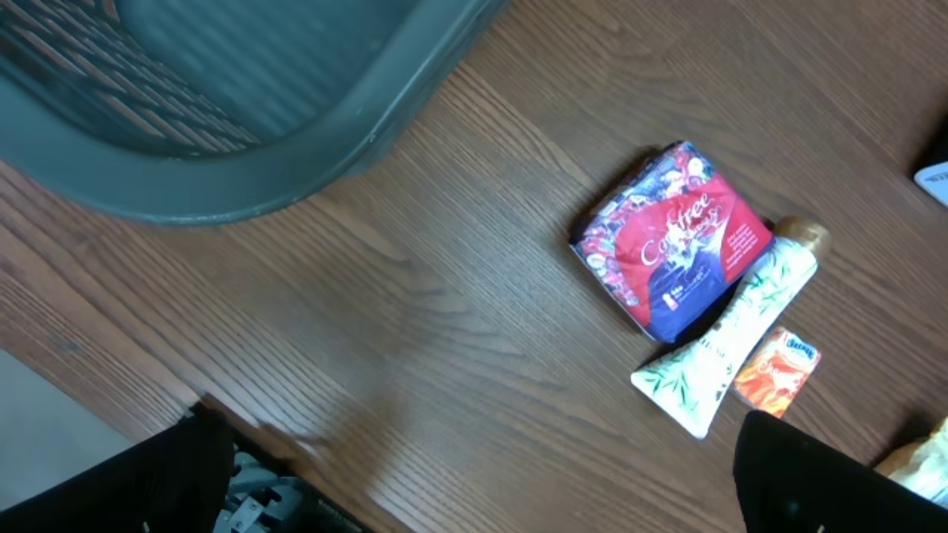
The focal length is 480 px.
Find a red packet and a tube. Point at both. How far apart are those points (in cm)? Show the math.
Red packet: pixel (778, 369), depth: about 42.6 cm
Tube: pixel (686, 379), depth: about 40.4 cm
Offset in the image plane: about 9.3 cm
Depth offset = 42.6 - 40.4 = 2.2 cm
Straight-line distance = sqrt(offset in the image plane^2 + depth offset^2) = sqrt(9.3^2 + 2.2^2) = 9.6 cm
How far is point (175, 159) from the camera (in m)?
0.179
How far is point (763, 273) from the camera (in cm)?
40.5
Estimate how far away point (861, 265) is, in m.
0.470
